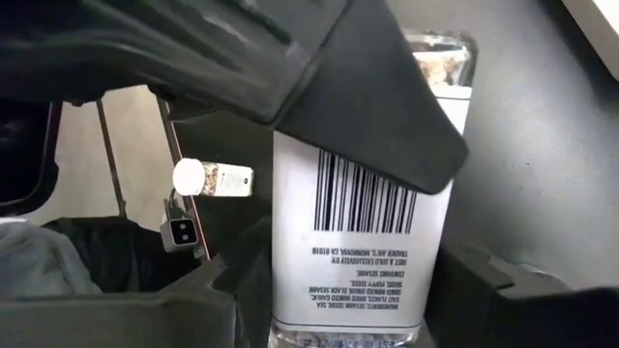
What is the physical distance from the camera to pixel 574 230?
11.35 inches

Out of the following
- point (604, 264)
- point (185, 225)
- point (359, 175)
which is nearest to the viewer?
point (359, 175)

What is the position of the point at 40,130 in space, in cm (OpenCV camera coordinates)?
(-7.2, -1.2, 8.3)

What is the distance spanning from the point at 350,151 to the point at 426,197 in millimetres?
28

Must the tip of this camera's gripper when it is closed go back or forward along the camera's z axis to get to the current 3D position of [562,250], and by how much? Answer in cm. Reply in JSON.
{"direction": "forward", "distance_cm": 18.2}

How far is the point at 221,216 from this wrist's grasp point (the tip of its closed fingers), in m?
0.437

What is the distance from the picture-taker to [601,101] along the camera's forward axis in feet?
0.938

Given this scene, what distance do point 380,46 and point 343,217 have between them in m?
0.043

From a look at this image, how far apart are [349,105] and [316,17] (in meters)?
0.018

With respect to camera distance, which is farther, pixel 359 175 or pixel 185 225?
pixel 185 225

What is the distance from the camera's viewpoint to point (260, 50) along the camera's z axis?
59mm

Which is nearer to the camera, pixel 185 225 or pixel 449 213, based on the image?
pixel 449 213

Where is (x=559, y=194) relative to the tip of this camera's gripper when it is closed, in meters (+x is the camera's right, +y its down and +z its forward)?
(0.224, -0.002, 0.186)

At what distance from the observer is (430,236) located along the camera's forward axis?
86mm

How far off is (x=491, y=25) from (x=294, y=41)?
36.4 centimetres

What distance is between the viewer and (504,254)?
1.031 ft

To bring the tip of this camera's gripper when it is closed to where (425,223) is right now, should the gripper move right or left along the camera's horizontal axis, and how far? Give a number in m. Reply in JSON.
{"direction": "right", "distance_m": 0.020}

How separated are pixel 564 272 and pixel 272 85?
0.350m

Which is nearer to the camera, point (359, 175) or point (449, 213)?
point (359, 175)

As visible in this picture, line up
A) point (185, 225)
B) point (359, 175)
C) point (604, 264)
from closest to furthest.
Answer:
point (359, 175) → point (604, 264) → point (185, 225)

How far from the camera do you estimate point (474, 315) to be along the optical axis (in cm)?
6.8

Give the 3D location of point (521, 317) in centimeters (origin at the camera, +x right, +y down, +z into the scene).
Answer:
(3.7, 2.5, 5.5)

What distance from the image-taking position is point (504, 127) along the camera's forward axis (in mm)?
323

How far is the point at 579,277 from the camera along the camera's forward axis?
0.931 feet

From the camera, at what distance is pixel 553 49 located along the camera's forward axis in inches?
12.07

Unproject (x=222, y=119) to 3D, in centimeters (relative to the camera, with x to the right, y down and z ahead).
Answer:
(-14.8, -9.7, 53.2)

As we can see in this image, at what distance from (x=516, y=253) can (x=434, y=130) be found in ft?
1.010
